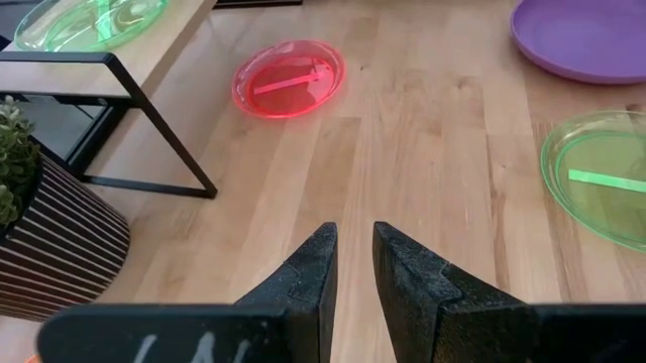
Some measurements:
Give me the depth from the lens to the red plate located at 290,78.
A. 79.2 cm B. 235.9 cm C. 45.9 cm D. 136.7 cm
C
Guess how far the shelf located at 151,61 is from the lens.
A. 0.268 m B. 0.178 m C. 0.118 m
A
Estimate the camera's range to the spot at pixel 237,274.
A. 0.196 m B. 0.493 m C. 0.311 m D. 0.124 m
C
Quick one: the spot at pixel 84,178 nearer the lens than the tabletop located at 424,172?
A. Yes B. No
B
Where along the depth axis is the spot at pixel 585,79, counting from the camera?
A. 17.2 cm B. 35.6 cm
B
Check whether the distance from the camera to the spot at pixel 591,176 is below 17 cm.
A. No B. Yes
A
